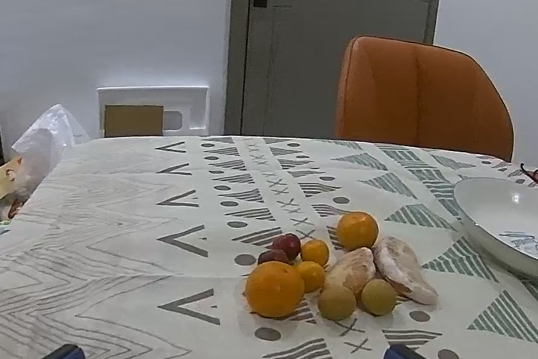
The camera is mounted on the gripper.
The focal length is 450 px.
I'm about to grab the small orange fruit at pixel (272, 289). How wide is it? In cm, please.
roughly 4.1 centimeters
which one is more distant the small orange fruit at pixel (272, 289) or the white bowl at pixel (532, 231)
the white bowl
